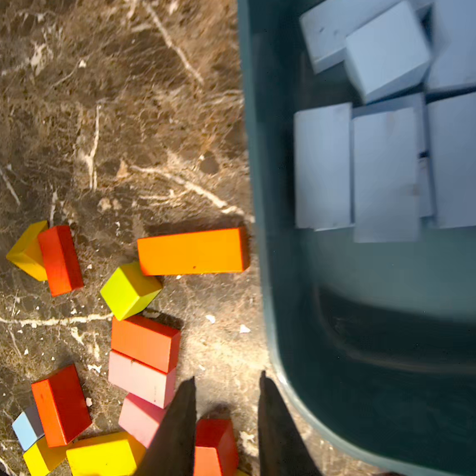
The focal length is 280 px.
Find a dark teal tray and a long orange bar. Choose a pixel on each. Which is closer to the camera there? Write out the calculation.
Dark teal tray: at (447, 346), depth ~ 15.9 cm
Long orange bar: at (205, 252), depth ~ 20.5 cm
Depths: 15.9 < 20.5
Closer to the camera: dark teal tray
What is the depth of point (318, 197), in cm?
15.5
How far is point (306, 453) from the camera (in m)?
0.063
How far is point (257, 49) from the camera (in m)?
0.135
